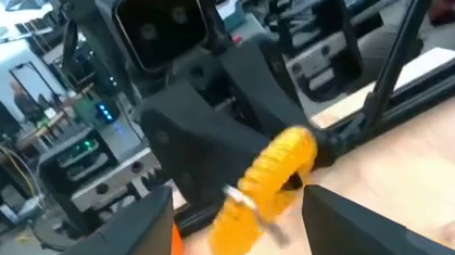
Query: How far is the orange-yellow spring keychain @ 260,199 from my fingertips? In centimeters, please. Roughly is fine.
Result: ~1 centimeter
